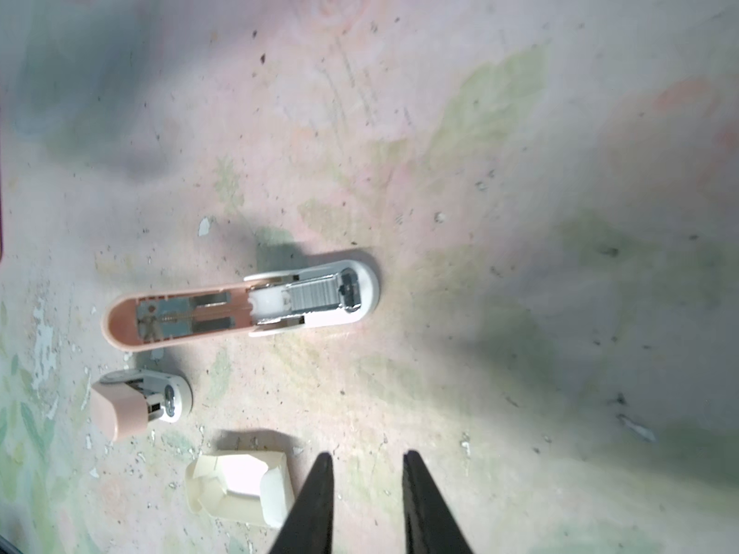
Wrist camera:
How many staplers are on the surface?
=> Two
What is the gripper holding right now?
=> The gripper isn't holding anything.
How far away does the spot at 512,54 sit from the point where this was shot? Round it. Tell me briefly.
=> It's roughly 0.12 m from the lens.
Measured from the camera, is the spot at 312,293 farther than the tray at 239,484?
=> No
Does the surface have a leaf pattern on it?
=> Yes, it has green leaves
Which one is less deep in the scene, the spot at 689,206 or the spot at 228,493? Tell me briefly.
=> The nearer one is the spot at 689,206.
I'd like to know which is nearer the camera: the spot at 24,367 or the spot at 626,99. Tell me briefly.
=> Should be the spot at 626,99.
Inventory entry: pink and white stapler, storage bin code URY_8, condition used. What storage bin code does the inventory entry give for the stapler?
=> The storage bin code is URY_8.
